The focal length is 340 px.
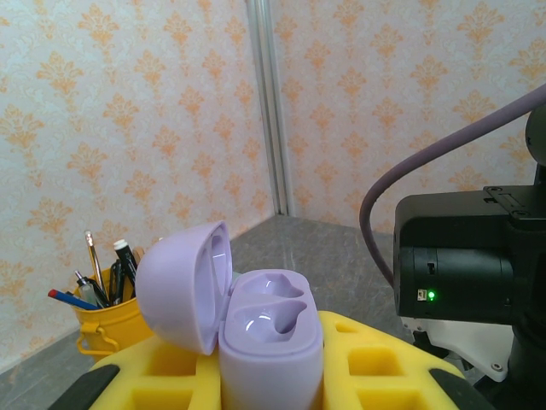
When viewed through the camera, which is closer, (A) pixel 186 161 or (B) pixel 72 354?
(B) pixel 72 354

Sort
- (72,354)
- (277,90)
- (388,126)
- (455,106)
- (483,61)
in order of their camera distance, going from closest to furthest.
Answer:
(72,354)
(483,61)
(455,106)
(388,126)
(277,90)

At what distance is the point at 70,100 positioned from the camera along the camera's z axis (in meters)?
0.48

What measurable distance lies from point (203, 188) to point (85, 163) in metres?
0.23

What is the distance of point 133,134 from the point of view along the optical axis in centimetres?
55.4

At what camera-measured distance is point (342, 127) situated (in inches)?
27.41

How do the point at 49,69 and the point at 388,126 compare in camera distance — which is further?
the point at 388,126

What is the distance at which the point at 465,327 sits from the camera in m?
0.25

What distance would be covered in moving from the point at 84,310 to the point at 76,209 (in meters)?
0.23

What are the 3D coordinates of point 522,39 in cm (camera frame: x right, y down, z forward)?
(36.0, -23.6, 47.3)

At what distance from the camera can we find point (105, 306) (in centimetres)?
35.5

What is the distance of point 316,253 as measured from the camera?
1.979ft

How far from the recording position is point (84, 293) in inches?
13.30

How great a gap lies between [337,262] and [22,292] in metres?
0.47

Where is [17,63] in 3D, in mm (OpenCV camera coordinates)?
(-321, -182, 425)

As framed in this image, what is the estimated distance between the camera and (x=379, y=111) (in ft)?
2.09

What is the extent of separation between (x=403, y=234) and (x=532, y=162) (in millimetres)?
476

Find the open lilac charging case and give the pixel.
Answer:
(271, 341)
